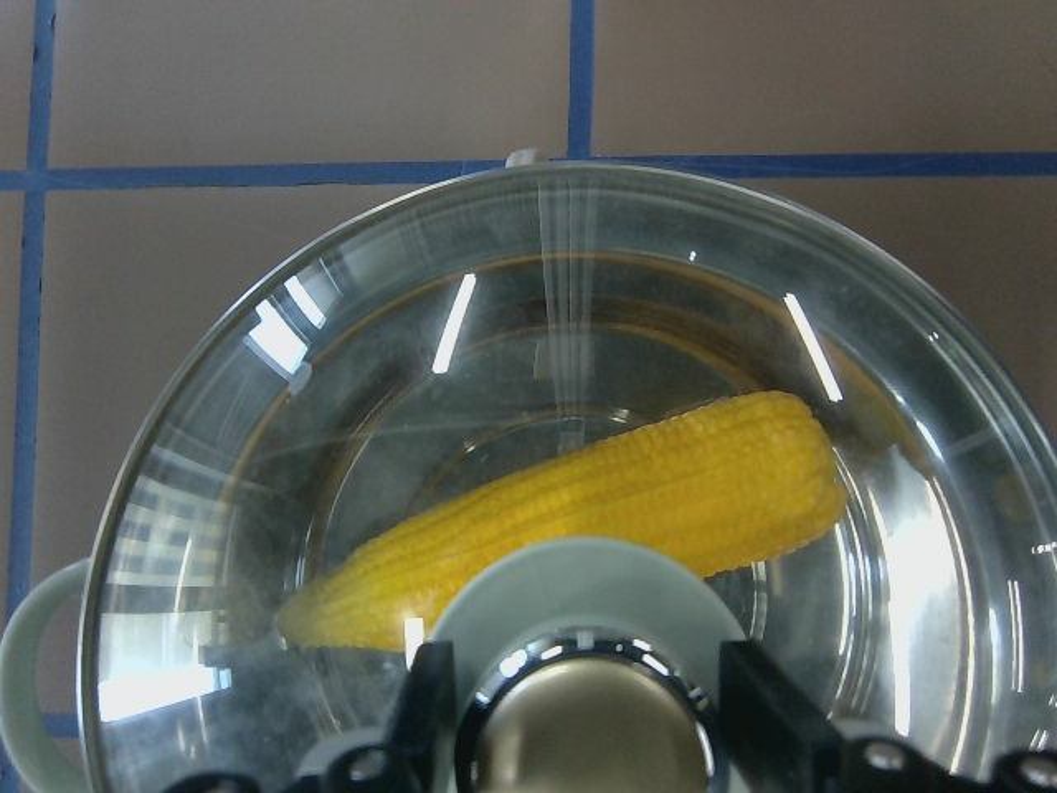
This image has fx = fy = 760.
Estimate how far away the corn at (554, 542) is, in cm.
23.2
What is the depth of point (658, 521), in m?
0.22
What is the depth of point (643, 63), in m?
0.33
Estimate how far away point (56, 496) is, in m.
0.33
